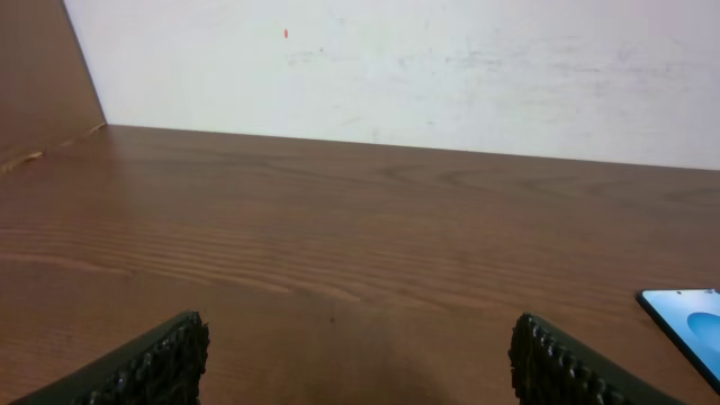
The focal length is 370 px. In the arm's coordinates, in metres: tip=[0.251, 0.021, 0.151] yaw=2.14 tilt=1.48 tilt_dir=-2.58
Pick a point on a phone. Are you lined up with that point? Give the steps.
Phone: at (683, 309)
Where the gripper would land if it went straight down: below the image
Gap right in the image: about 0.281 m
Gap up in the image: about 0.151 m
Image right, in the arm's axes = (cos(yaw), sin(yaw)) = (cos(2.14), sin(2.14)) = (-0.539, 0.842)
Image up, in the arm's axes = (-sin(yaw), cos(yaw)) = (-0.842, -0.539)
Move = gap right * image right + gap up * image up = 0.281 * (-0.539, 0.842) + 0.151 * (-0.842, -0.539) = (-0.279, 0.155) m
Goal = tip + move = (0.251, 0.021) + (-0.279, 0.155) = (-0.028, 0.176) m
Length of the move = sqrt((-0.279)^2 + 0.155^2) = 0.319 m
Lined up (within 0.02 m)? 0.319 >= 0.02, so no
